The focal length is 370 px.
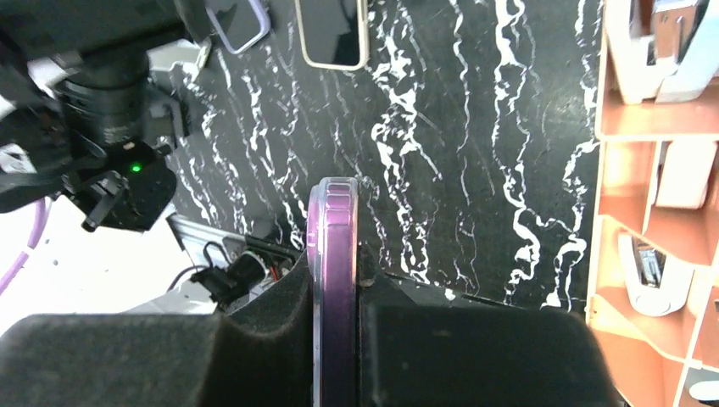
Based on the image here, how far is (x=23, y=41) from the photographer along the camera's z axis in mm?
173

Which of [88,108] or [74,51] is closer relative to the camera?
[74,51]

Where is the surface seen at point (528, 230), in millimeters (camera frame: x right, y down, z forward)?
(166, 22, 360)

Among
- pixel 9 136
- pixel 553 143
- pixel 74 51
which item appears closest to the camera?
pixel 74 51

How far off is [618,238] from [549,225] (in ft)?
0.242

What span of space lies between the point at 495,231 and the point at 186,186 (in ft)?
1.936

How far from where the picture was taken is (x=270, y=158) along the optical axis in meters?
0.526

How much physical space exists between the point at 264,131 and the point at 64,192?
0.839 feet

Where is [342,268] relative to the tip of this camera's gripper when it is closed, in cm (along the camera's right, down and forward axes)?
(0.3, -0.2, -5.5)

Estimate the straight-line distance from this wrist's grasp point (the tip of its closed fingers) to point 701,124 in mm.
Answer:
197

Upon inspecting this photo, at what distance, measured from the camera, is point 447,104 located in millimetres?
340

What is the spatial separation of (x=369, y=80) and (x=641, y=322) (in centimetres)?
31.4

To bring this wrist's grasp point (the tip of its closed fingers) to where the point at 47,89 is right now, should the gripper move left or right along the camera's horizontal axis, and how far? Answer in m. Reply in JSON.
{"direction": "left", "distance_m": 0.179}

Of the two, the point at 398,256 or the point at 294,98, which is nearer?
the point at 294,98

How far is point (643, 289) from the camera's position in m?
0.272

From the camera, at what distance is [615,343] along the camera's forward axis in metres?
0.364

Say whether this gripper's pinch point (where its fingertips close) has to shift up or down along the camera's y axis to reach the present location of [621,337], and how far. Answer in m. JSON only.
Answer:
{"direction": "down", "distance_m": 0.110}

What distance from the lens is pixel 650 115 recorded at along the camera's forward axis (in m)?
0.212

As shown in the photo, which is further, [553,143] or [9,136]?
[553,143]

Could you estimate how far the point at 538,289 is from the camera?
1.277 ft

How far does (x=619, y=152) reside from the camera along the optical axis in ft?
0.884

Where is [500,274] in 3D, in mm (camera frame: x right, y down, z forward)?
(156, 74, 407)

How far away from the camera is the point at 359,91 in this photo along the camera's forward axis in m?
0.386

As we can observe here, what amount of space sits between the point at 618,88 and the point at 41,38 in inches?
12.62

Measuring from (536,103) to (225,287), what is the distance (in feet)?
1.729

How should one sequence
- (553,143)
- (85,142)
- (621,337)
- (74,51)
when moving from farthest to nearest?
1. (621,337)
2. (553,143)
3. (85,142)
4. (74,51)

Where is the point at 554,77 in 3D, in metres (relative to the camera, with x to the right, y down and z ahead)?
(0.150, -0.100, 0.281)
